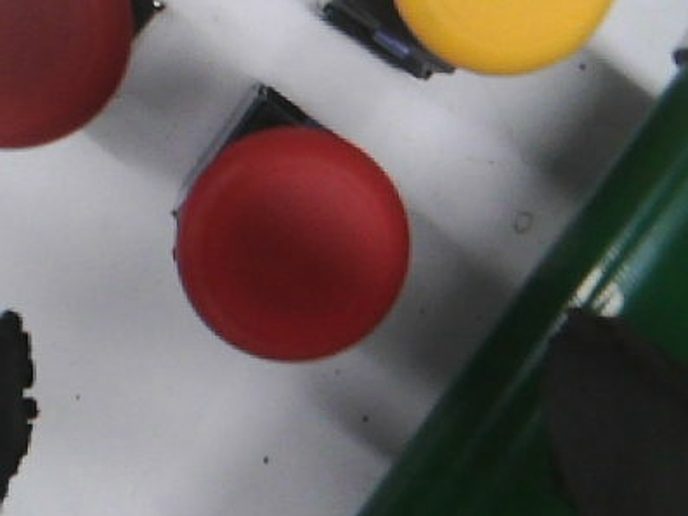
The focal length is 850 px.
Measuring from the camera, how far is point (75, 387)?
8.52 inches

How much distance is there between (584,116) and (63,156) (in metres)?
0.132

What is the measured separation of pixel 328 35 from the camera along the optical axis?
20.6 cm

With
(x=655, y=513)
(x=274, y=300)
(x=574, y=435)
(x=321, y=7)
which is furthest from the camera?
(x=321, y=7)

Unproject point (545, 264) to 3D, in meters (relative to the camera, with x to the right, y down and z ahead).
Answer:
(0.038, 0.001, 0.165)

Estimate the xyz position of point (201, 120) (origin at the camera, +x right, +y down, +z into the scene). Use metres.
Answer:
(-0.035, -0.034, 0.206)

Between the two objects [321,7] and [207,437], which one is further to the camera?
[207,437]

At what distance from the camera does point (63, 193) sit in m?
0.204

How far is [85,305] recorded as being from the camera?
0.212 meters

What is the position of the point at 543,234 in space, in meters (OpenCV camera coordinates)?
(0.052, -0.006, 0.227)

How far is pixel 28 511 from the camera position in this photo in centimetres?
22.2

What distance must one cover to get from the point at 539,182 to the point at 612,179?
6.2 cm

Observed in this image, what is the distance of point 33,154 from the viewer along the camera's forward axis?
20.1cm

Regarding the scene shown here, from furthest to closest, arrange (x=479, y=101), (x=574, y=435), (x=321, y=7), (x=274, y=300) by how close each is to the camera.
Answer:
1. (x=479, y=101)
2. (x=321, y=7)
3. (x=274, y=300)
4. (x=574, y=435)

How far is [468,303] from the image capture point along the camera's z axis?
228mm

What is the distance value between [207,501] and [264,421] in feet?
0.085

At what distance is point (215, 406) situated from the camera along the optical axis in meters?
0.224

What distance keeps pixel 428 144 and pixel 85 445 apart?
11.7cm

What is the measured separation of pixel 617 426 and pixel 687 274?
0.064 metres

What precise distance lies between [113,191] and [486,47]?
0.108 meters

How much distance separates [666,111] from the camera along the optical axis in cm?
15.9

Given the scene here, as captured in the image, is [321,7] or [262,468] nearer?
[321,7]

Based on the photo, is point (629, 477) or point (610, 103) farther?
point (610, 103)
